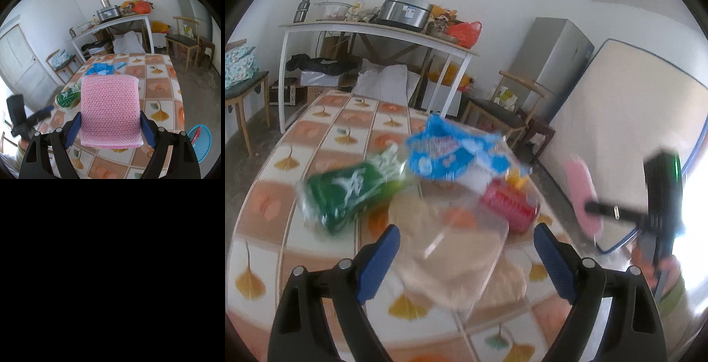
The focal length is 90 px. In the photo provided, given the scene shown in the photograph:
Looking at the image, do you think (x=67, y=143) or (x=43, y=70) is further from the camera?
(x=43, y=70)

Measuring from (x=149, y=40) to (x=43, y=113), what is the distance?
177.8cm

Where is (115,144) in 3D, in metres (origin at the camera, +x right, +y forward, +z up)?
(0.008, 0.087, -0.064)

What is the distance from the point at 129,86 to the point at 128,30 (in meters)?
1.85

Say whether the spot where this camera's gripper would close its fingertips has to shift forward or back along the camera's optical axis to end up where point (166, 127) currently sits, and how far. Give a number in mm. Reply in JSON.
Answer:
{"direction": "forward", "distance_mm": 31}

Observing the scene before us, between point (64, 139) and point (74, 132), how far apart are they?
0.02 m

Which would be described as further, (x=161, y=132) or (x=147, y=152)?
(x=147, y=152)

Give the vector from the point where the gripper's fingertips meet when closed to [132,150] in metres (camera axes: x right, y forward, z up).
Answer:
(0.052, 0.028, -0.102)

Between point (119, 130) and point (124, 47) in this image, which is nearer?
point (119, 130)

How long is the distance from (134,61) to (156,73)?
155mm

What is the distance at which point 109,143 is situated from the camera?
0.291ft

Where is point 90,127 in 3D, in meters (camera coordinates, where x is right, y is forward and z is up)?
(-0.024, 0.097, -0.046)

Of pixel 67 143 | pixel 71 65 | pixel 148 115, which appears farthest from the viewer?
pixel 71 65

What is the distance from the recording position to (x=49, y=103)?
143.0 cm

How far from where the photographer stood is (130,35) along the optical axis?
3.819 feet

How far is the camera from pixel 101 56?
2.033ft

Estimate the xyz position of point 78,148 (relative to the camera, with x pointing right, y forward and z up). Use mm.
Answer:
(-94, 199, -174)

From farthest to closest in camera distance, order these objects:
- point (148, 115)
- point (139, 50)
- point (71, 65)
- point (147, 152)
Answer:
point (71, 65) > point (139, 50) > point (148, 115) > point (147, 152)

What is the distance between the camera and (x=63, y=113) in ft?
1.09

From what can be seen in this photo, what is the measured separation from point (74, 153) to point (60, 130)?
205mm

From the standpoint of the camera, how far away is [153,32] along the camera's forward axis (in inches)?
48.70

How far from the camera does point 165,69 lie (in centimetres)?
29.1

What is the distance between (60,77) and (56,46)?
70.9cm

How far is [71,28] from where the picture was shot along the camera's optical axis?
3.083ft

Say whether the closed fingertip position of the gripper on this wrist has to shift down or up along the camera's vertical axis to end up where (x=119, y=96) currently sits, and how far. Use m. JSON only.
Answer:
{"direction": "up", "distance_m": 0.030}

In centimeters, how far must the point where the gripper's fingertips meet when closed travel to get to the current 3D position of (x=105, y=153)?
12.9

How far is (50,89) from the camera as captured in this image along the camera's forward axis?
1.56 m
